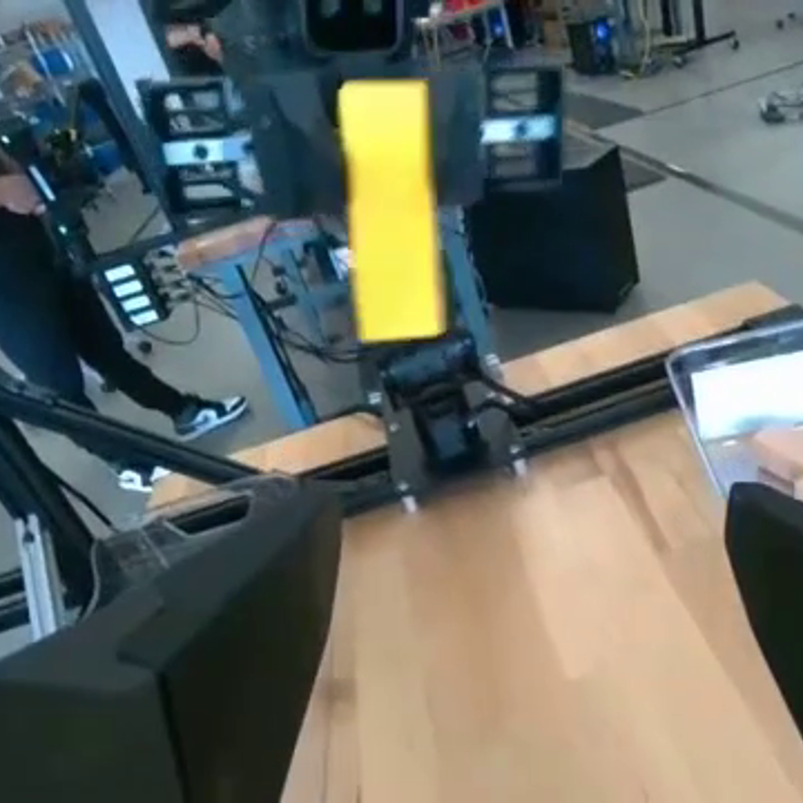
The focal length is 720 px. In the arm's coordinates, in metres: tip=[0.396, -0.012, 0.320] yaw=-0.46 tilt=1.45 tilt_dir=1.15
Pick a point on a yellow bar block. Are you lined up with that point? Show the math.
Yellow bar block: pixel (400, 300)
Where the gripper would land if lowered vertically: below the picture
Offset right in the picture ~ -0.041 m
Offset up in the picture ~ 0.159 m
Picture right, in the arm's axes = (cos(yaw), sin(yaw)) = (cos(-0.46), sin(-0.46)) = (0.896, -0.444)
Picture up, in the arm's axes = (-sin(yaw), cos(yaw)) = (0.444, 0.896)
Move = offset right * picture right + offset up * picture up = -0.041 * (0.896, -0.444) + 0.159 * (0.444, 0.896) = (0.034, 0.161) m
Target = tip + move = (0.396, -0.012) + (0.034, 0.161) = (0.430, 0.149) m
Distance to move = sqrt(0.034**2 + 0.161**2) = 0.165 m
Lined up (within 0.02 m)? 0.165 >= 0.02, so no
